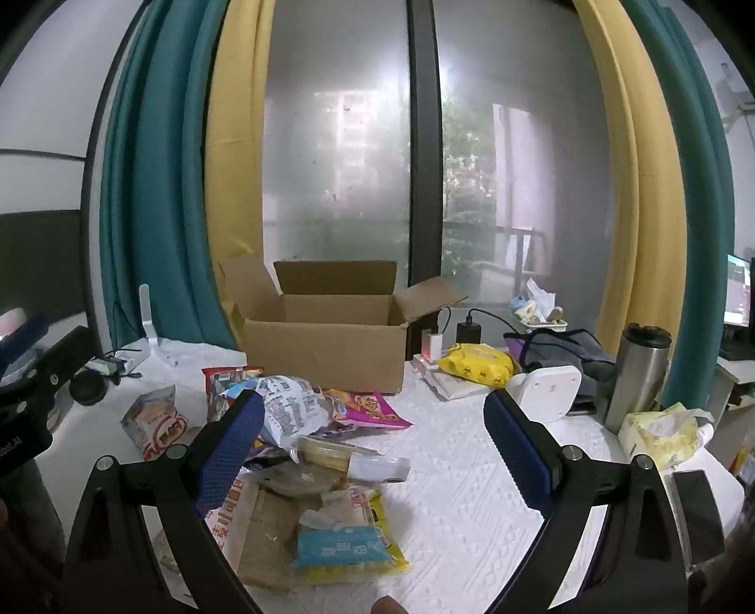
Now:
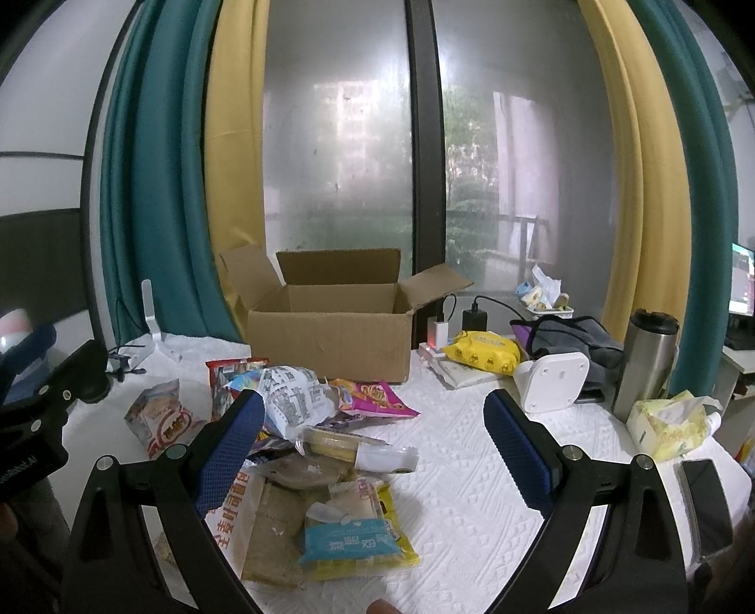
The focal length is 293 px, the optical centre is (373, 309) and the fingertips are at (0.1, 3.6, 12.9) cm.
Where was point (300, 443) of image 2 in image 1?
[295, 452]
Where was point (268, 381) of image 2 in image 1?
[263, 390]
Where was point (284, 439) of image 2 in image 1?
[279, 447]
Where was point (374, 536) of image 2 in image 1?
[365, 542]
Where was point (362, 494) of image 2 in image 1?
[354, 502]
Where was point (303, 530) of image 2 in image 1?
[295, 536]
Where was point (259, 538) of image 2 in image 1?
[253, 543]
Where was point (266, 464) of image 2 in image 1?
[261, 471]
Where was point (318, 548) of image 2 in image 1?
[311, 554]
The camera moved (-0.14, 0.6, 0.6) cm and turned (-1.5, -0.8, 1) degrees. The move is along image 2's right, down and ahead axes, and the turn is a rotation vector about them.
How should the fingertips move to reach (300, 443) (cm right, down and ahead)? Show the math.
Match in image 1: (295, 452)
Lens distortion: too large to triangulate
Estimated depth ≈ 21.9 cm
Right of the camera ≈ -6.1 cm
Down from the camera ≈ 11.1 cm
From the fingertips = (right, down, depth) - fingertips = (-6.1, 11.1, 21.9) - (0.1, 3.6, 12.9) = (-6.2, 7.5, 9.0) cm
Would closing now pinch that exact spot? no
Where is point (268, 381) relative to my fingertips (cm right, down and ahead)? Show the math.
Match in image 1: (263, 390)
Lens distortion: small
Corrected for the turn = (263, 390) rotated by (1.5, 0.8, -1) degrees = (270, 383)
Shift in x = 270 - 268 = 2 px, too small to triangulate
Estimated depth ≈ 28.0 cm
Right of the camera ≈ -10.8 cm
Down from the camera ≈ 7.4 cm
From the fingertips = (right, down, depth) - fingertips = (-10.8, 7.4, 28.0) - (0.1, 3.6, 12.9) = (-10.9, 3.8, 15.1) cm
Would closing now pinch that exact spot? no
